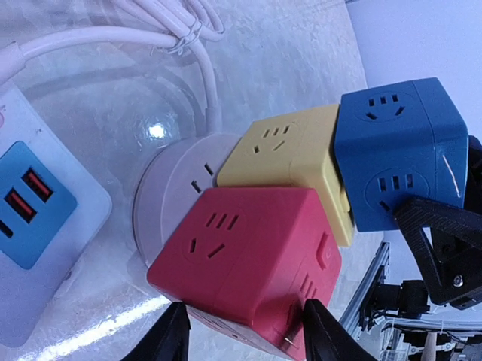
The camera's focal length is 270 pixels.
State whether the white power strip @ (42, 244) appears left or right of the gripper. Answer: Hmm, left.
Work out how far the white power strip @ (42, 244) is from the camera's viewpoint. (Unit: centimetres) Answer: Somewhere near 7.6 centimetres.
Operator here: in the gripper camera, should I jog up or down to aim at the white power strip @ (42, 244)? Answer: Up, in its own frame.
